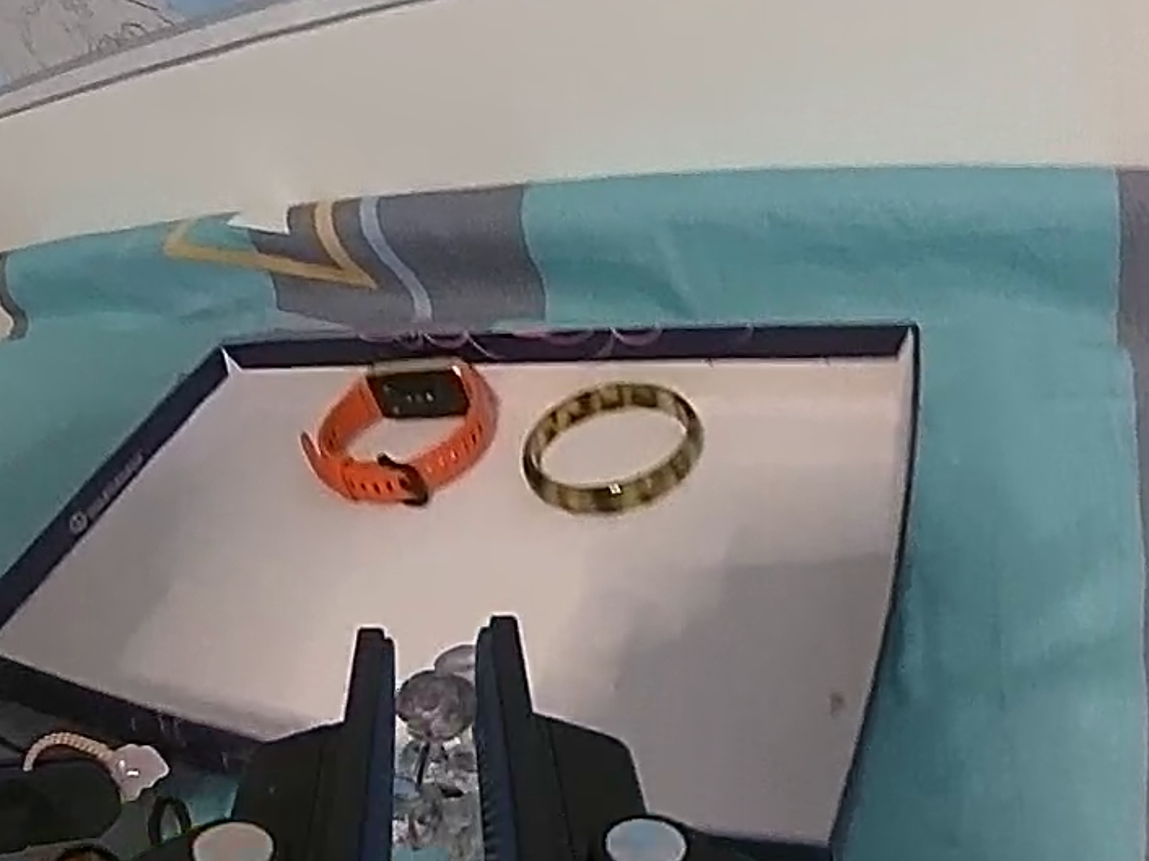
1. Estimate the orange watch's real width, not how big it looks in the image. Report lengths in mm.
69
